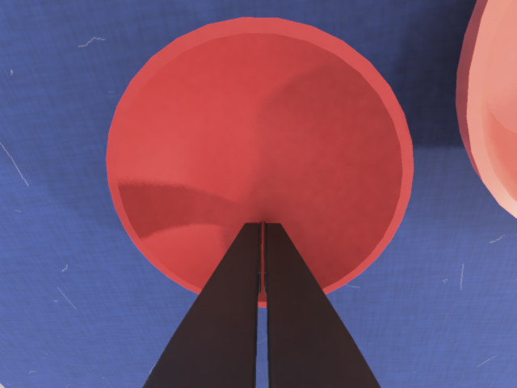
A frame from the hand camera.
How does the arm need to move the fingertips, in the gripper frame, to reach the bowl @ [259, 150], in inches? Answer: 0.1 to the left, 1.3 up and 0.1 forward
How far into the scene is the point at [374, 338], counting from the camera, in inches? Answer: 5.0
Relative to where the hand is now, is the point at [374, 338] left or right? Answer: right
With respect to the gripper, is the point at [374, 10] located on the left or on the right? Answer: right
